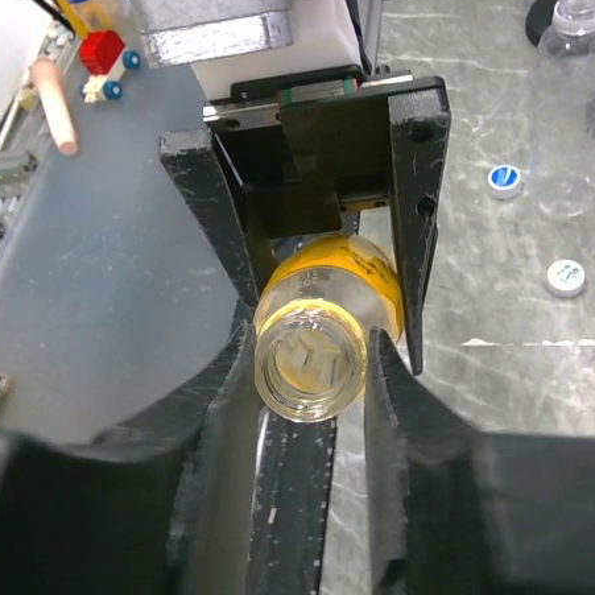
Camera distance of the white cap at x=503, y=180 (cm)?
about 49.6 cm
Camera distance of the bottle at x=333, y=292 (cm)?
about 15.7 cm
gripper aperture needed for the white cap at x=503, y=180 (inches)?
about 1.2 in
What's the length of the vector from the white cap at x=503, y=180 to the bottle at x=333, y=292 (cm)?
about 38.9 cm
